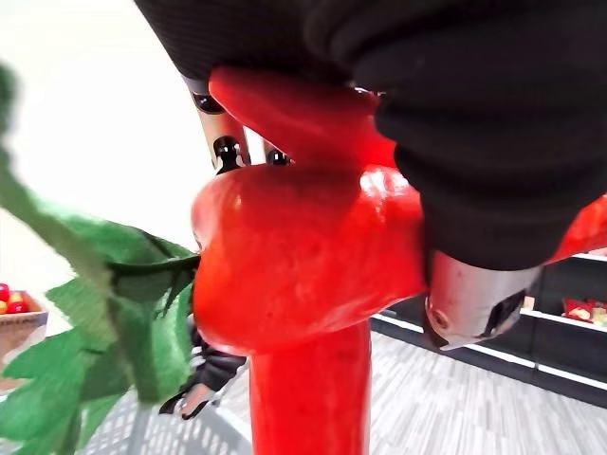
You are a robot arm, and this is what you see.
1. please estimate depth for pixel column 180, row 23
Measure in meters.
It's roughly 0.072 meters from the lens.
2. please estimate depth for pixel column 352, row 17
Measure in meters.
It's roughly 0.052 meters from the lens.
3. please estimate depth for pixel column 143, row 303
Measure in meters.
It's roughly 0.106 meters from the lens.
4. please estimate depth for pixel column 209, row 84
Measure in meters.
It's roughly 0.087 meters from the lens.
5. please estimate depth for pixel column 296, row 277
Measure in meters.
It's roughly 0.076 meters from the lens.
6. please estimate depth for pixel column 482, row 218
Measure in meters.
It's roughly 0.062 meters from the lens.
